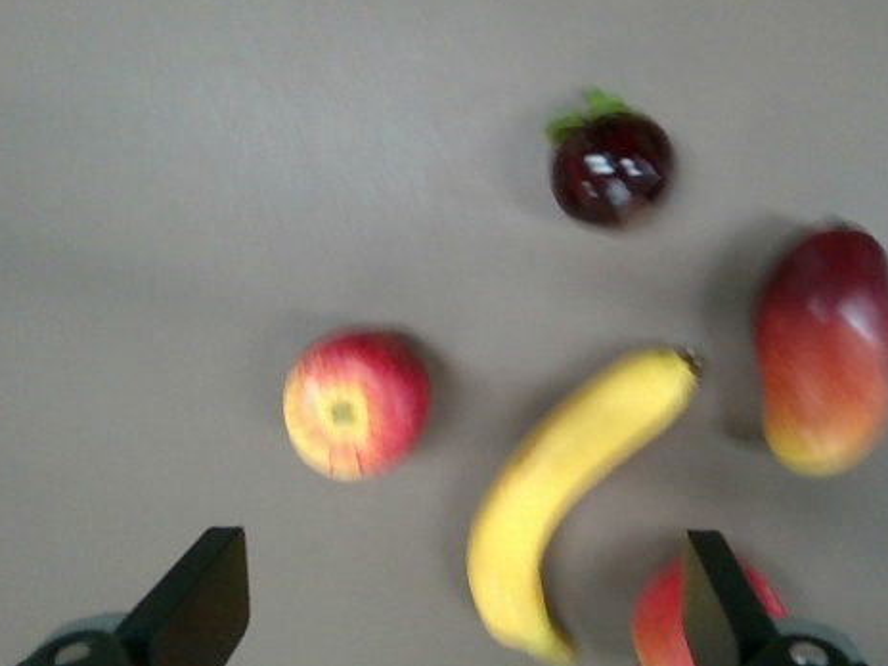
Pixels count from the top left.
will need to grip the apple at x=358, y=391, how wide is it 7.0 cm.
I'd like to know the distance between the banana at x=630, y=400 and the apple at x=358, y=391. 13.4 cm.
